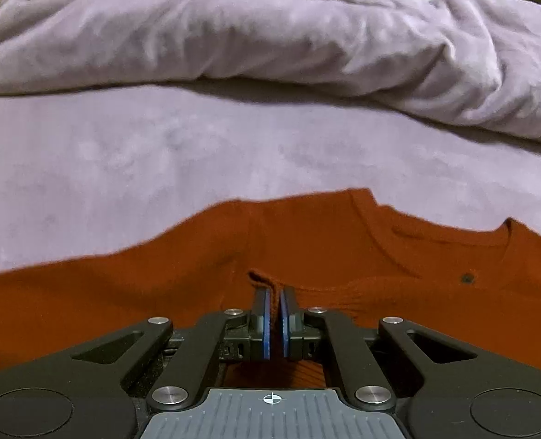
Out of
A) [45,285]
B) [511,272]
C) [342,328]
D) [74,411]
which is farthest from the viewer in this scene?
[511,272]

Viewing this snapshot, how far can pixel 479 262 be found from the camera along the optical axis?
259mm

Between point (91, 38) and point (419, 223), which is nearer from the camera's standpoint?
point (419, 223)

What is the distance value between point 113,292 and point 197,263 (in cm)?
6.0

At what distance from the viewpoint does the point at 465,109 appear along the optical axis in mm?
415

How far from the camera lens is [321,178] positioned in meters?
0.32

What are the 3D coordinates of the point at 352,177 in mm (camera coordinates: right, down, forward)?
(79, -40, 325)

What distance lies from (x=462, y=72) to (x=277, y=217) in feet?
1.12

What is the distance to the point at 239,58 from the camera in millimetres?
390

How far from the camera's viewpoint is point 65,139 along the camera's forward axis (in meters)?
0.31

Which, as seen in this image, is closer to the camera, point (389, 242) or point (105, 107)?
point (389, 242)

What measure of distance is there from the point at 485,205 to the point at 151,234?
333mm

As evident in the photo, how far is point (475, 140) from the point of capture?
43.2cm

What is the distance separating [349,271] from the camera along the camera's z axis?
238 mm

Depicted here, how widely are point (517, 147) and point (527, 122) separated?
0.05 metres

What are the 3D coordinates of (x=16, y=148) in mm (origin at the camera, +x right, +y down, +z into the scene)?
(-272, -74, 291)

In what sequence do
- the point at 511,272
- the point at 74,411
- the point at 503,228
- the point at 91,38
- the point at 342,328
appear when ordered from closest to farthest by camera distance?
the point at 74,411 → the point at 342,328 → the point at 511,272 → the point at 503,228 → the point at 91,38

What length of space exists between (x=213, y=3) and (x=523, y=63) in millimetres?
462

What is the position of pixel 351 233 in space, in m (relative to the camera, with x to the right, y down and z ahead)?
(0.062, 0.011, 0.260)

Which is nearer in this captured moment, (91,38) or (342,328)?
(342,328)

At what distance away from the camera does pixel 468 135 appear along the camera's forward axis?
0.44m

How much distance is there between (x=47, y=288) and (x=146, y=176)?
13.7 cm

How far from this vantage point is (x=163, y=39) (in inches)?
14.43
